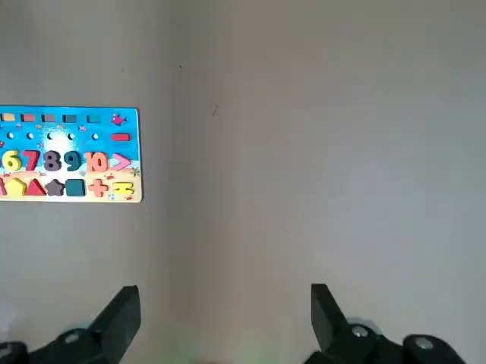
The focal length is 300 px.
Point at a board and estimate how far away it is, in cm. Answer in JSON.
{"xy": [66, 155], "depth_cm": 54.7}
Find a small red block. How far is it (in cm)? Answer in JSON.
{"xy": [117, 136], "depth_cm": 54.2}
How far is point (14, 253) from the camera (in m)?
0.587
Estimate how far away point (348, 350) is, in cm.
8.8
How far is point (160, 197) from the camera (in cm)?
56.8
